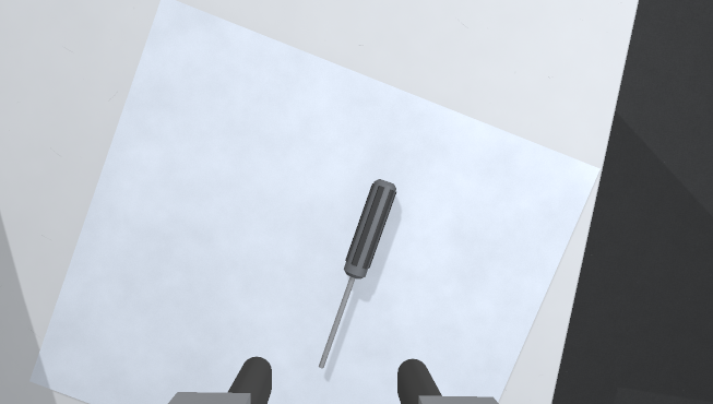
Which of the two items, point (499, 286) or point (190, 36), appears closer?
point (190, 36)

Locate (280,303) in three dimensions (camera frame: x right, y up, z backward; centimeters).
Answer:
(-6.4, -8.4, -34.6)

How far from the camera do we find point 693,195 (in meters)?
1.338

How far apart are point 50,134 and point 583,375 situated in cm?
150.8

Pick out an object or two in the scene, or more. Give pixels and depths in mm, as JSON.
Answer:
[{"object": "screwdriver", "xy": [364, 245], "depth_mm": 328}]

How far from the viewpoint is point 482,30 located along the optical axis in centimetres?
34.7

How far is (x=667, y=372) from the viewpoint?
1.362 m

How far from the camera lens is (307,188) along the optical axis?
343 mm

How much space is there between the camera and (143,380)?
342 mm

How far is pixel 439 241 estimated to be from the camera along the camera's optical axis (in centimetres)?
35.2

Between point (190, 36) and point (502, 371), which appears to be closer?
point (190, 36)

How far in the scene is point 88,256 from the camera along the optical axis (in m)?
0.335

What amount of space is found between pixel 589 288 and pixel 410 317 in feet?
3.915

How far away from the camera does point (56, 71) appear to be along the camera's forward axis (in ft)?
1.076

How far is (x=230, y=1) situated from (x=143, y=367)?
30.7 centimetres

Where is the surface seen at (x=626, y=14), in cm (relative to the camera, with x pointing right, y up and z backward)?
(21.1, 14.6, -35.3)

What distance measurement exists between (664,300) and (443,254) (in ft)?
4.405
